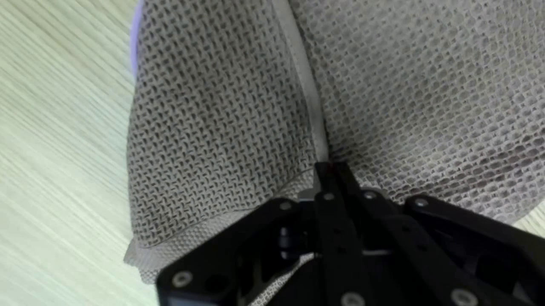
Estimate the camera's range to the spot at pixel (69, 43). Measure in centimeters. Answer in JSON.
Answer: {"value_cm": 19.5}
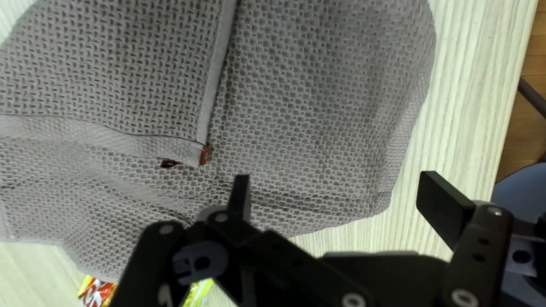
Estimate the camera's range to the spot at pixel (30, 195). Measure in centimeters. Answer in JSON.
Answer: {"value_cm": 25.7}
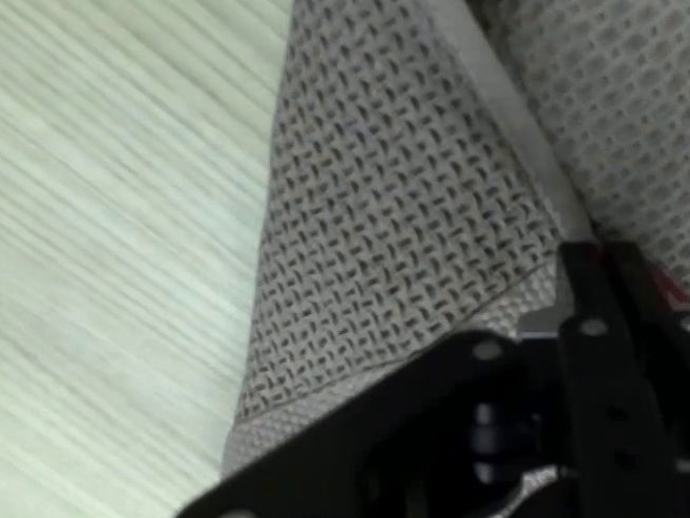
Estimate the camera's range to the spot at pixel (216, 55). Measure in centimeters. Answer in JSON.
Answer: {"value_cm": 19.9}
